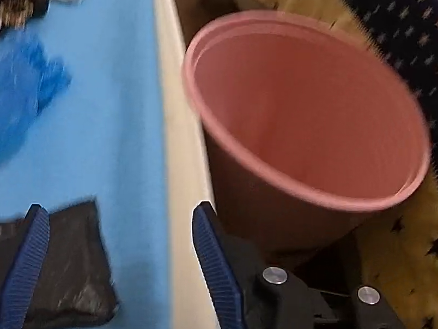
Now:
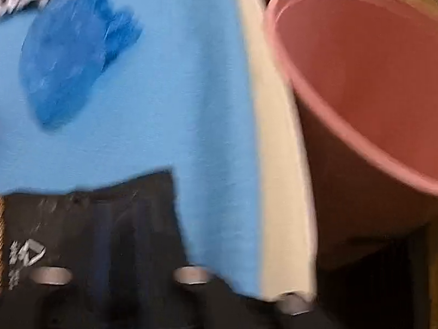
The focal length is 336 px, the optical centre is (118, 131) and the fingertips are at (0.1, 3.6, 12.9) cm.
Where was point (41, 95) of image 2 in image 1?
out of view
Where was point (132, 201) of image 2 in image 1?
[62, 224]
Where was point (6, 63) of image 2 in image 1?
out of view
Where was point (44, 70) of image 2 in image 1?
out of view
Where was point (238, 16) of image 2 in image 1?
[157, 61]
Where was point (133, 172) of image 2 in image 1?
[64, 201]
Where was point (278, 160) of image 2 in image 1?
[185, 190]
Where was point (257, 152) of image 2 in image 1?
[167, 183]
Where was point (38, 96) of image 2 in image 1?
out of view
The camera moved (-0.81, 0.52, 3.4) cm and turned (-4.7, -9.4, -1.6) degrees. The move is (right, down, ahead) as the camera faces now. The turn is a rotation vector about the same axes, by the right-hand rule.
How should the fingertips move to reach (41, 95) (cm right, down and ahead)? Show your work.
In image 1: out of view, so can't triangulate
Depth by eye ≈ 17.6 cm
Right of the camera = (x - centre x) · depth / focal length = (41 - 118) · 17.6 / 336 = -4.0 cm
Down from the camera = (y - centre y) · depth / focal length = (95 - 131) · 17.6 / 336 = -1.9 cm
Offset = (right, down, depth) - fingertips = (-4.0, -1.9, 17.6) - (0.1, 3.6, 12.9) = (-4.1, -5.5, 4.7) cm
Would the fingertips close on that exact spot? no
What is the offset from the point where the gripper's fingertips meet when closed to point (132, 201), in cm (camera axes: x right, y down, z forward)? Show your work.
In image 1: (62, 224)
Lens distortion: too large to triangulate
Depth by eye ≈ 13.9 cm
Right of the camera = (x - centre x) · depth / focal length = (132 - 118) · 13.9 / 336 = 0.6 cm
Down from the camera = (y - centre y) · depth / focal length = (201 - 131) · 13.9 / 336 = 2.9 cm
Offset = (right, down, depth) - fingertips = (0.6, 2.9, 13.9) - (0.1, 3.6, 12.9) = (0.5, -0.7, 1.0) cm
Would the fingertips close on that exact spot? maybe
